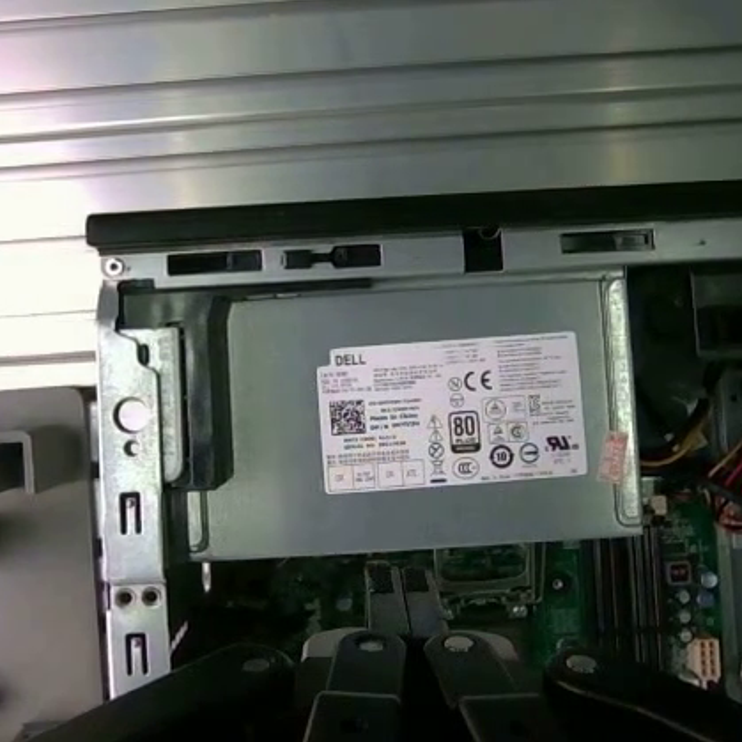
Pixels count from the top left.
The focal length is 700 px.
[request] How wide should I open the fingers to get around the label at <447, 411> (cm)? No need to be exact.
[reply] 4 cm
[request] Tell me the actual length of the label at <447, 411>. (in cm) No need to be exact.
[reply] 8 cm
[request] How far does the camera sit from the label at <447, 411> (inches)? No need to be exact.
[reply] 8 in
